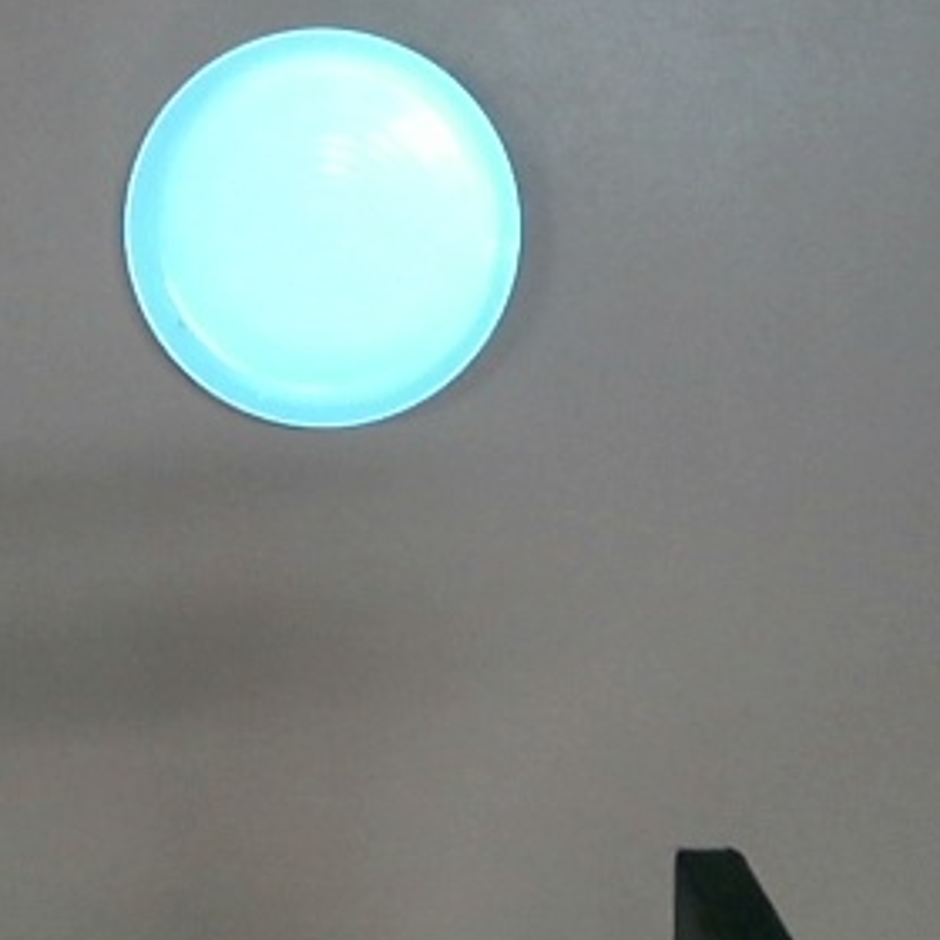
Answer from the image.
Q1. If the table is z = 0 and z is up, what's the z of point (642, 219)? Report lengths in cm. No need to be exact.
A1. 0cm

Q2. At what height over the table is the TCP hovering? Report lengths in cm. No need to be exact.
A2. 47cm

